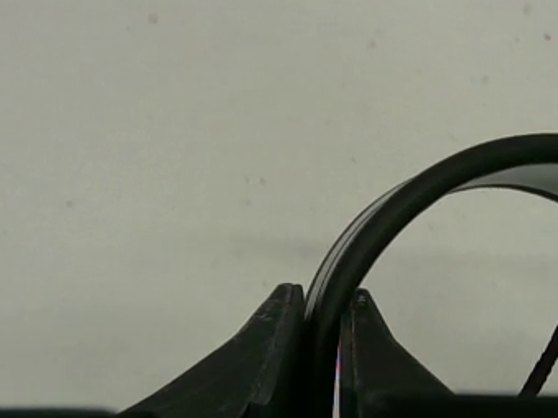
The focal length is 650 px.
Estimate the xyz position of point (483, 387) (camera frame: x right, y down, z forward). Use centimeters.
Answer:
(9.6, 8.4, 29.1)

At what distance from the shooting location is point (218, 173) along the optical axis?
1.105ft

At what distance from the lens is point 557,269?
32.8 cm

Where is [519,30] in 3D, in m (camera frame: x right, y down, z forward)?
(0.163, -0.121, 0.423)

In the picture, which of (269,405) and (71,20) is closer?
(269,405)

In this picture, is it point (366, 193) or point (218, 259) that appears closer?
point (218, 259)

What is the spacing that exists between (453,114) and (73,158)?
0.697 ft

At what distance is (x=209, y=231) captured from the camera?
1.046ft

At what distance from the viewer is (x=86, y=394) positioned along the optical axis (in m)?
0.273

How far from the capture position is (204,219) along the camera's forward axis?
1.056 feet

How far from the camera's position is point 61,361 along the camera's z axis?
0.279 meters

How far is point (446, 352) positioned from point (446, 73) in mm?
182

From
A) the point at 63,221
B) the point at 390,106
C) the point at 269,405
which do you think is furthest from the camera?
the point at 390,106

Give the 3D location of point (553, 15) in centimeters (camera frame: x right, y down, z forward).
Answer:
(19.3, -13.6, 43.6)

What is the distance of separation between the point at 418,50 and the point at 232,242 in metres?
0.181

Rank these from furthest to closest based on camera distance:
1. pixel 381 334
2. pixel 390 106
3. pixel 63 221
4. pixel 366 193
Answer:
pixel 390 106
pixel 366 193
pixel 63 221
pixel 381 334

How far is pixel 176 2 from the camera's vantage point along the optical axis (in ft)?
1.302

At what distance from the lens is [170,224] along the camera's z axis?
1.046ft

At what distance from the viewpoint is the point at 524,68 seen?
404 mm

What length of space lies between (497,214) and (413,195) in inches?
9.13

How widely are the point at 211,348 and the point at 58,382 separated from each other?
2.52 inches

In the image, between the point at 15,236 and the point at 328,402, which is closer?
the point at 328,402

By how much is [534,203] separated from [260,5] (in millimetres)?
204
